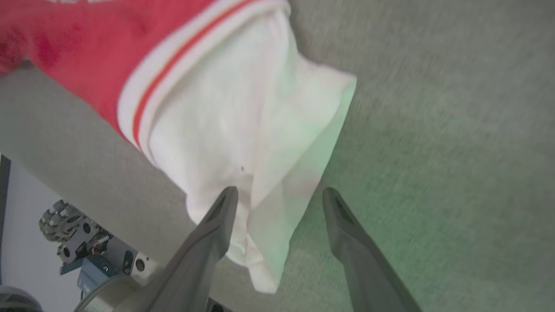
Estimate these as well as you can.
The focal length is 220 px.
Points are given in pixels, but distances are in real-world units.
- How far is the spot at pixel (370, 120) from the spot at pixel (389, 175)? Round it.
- 0.03 m
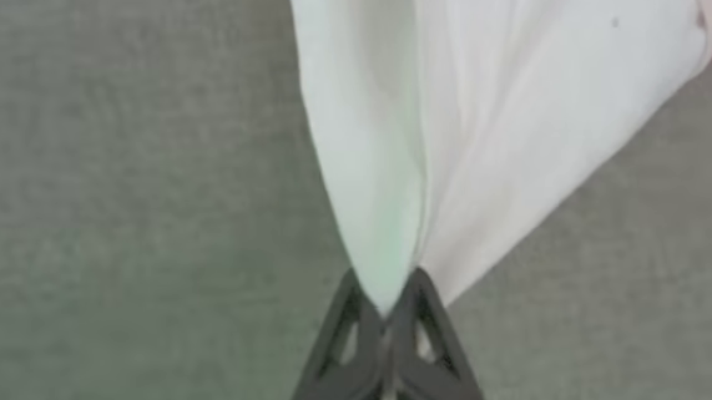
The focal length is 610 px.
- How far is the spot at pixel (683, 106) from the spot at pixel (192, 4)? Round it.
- 0.14 m
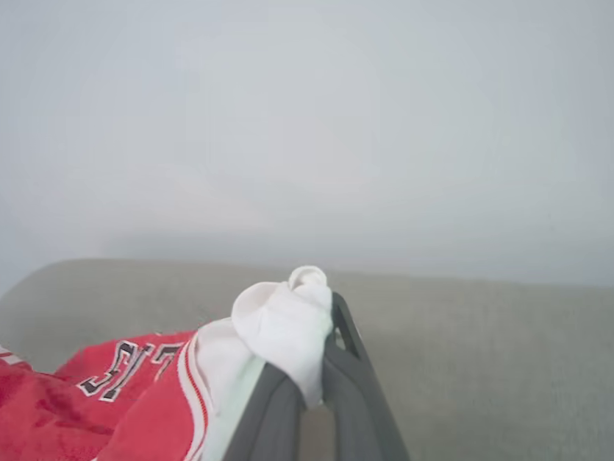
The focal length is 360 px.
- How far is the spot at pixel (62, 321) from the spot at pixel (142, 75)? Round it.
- 0.34 m
